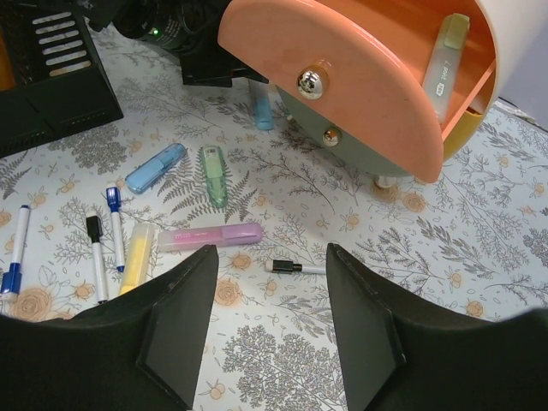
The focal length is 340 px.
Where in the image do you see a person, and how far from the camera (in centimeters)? I don't see any person in this image.
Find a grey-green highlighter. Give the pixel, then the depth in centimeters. (449, 55), 27 cm
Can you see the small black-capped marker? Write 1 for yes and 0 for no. 1
